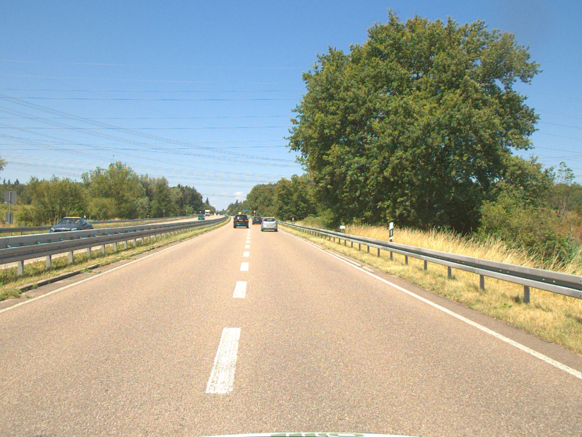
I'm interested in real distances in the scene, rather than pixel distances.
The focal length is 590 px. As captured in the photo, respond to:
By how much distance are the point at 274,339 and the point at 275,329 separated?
627mm

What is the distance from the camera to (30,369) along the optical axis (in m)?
5.81

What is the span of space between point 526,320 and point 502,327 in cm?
45

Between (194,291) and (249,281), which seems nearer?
(194,291)

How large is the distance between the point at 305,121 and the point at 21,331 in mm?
40406

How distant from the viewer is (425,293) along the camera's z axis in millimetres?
12236

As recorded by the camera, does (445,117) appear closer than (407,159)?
Yes

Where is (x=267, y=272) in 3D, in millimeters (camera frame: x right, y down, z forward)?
(-669, 1448, 16633)

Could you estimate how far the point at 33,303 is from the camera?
33.7ft

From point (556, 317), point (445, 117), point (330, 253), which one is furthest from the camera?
point (445, 117)

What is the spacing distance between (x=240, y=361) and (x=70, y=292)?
6810mm

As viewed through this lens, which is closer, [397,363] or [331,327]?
[397,363]

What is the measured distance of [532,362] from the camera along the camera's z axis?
637cm

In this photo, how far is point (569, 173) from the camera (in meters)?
52.0

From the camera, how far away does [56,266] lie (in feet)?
54.3

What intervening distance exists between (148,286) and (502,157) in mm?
29588

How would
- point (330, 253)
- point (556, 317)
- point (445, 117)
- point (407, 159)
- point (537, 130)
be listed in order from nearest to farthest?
point (556, 317)
point (330, 253)
point (445, 117)
point (407, 159)
point (537, 130)

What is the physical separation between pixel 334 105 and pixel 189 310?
1367 inches

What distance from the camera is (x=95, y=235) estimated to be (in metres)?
22.2

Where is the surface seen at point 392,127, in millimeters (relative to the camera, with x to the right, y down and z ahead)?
(6515, -5575, 37804)

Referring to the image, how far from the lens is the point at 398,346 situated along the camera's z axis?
708cm

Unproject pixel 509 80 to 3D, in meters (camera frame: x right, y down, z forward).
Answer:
(14.48, -8.71, 38.97)

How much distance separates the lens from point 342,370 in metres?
5.95
